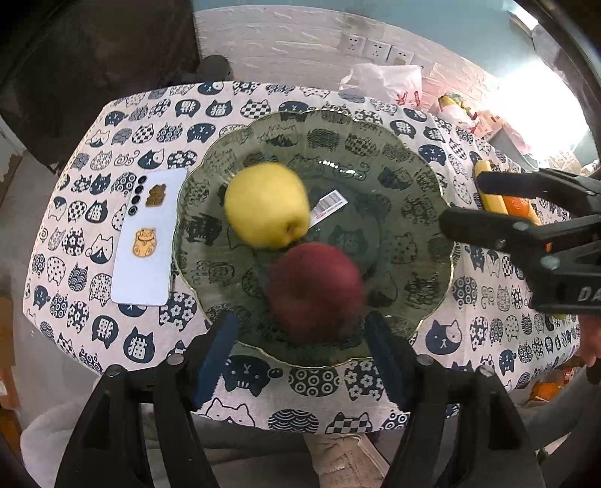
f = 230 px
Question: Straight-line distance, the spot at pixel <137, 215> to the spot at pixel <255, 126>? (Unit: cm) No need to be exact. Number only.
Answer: 16

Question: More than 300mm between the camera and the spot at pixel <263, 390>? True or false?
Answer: false

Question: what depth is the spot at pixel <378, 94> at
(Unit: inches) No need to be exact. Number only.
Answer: 22

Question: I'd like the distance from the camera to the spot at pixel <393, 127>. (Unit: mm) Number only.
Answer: 264

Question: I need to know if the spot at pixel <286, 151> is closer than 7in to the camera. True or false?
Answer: false

